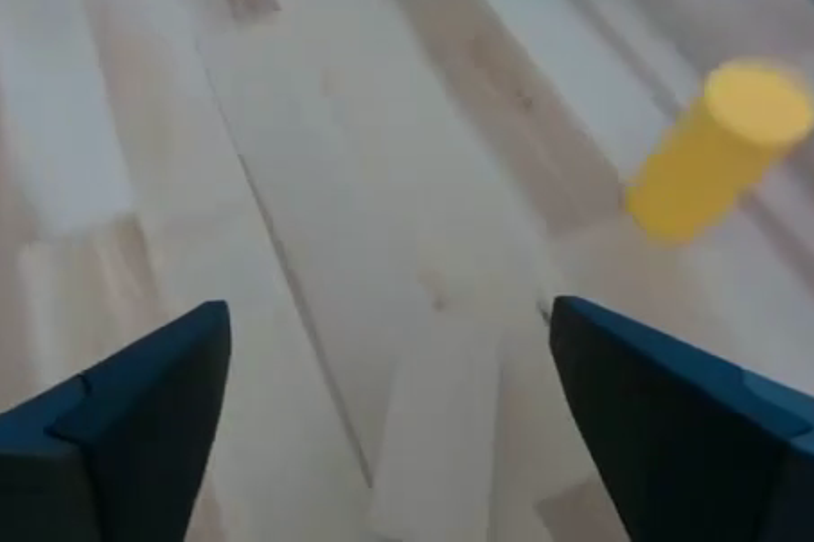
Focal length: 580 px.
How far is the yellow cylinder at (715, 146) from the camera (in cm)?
16.8
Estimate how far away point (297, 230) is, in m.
0.22
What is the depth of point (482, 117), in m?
0.24
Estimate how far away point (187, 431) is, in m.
0.08
